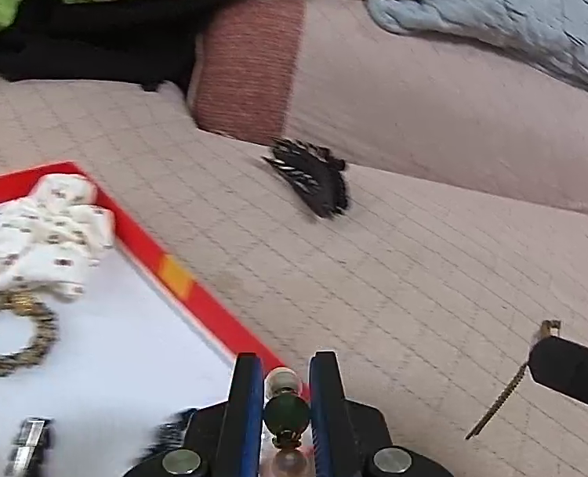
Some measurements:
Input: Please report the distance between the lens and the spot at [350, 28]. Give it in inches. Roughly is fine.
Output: roughly 21 in
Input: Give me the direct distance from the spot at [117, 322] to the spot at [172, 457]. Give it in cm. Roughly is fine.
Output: roughly 19 cm
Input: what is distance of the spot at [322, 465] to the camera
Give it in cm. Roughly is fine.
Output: roughly 8 cm
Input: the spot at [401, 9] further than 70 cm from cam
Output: no
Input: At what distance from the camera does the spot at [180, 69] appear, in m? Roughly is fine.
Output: roughly 0.55 m
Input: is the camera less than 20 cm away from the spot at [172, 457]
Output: yes
